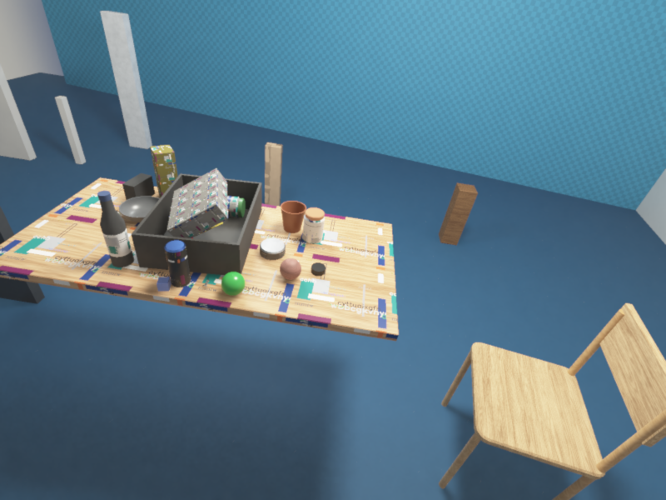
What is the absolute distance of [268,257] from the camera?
1.162m

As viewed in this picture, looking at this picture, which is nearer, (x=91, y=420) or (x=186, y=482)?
(x=186, y=482)

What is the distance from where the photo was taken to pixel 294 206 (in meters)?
1.326

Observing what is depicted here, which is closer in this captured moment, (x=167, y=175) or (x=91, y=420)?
(x=167, y=175)

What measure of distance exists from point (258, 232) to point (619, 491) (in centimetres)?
191.1

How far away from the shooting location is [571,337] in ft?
7.498

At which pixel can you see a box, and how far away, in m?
(199,206), 1.036 m

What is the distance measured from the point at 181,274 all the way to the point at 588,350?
1492 mm

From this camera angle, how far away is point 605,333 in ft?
4.298

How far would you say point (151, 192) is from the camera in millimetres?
1391

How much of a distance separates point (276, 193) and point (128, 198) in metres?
1.547

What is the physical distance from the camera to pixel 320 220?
1.224m

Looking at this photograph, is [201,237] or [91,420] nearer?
[201,237]

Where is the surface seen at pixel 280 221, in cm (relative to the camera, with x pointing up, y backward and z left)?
(11.0, -136.8, 19.9)

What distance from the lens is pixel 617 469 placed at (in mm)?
1639

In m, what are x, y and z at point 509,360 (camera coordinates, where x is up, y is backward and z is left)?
(-0.458, -1.483, -0.731)

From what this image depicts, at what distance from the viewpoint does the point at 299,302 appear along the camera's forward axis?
103.6 centimetres

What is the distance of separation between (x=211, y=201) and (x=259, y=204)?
315mm

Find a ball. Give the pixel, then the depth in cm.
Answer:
[290, 268], 106.5 cm

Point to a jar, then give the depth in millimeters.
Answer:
(313, 226), 1222 millimeters
